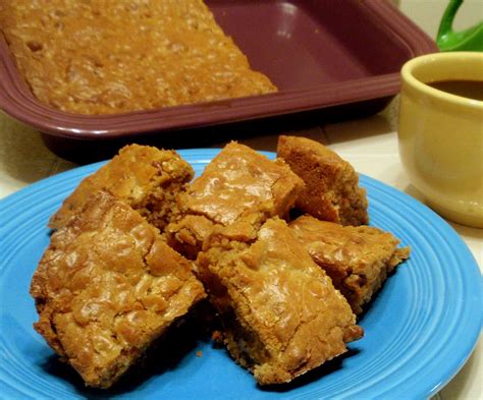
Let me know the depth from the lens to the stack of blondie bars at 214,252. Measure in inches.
17.9 inches
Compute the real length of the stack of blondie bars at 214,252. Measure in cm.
18.0 centimeters
